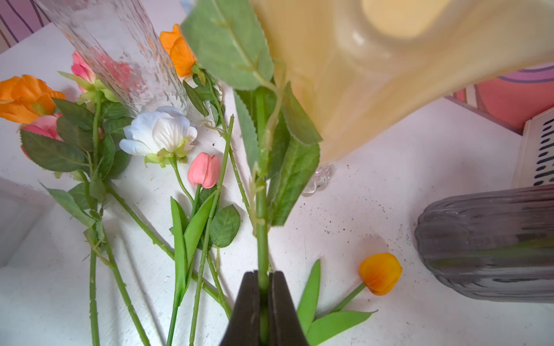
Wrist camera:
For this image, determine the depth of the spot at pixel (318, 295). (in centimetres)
About 22.4 centimetres.

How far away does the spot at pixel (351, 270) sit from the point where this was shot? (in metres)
Maybe 0.234 metres.

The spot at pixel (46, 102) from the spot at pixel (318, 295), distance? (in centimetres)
approx 43.5 centimetres

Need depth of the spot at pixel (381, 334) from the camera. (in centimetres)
It's 21.3 centimetres away.

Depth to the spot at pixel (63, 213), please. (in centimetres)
It's 25.0 centimetres away.

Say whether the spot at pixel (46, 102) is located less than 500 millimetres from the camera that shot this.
yep

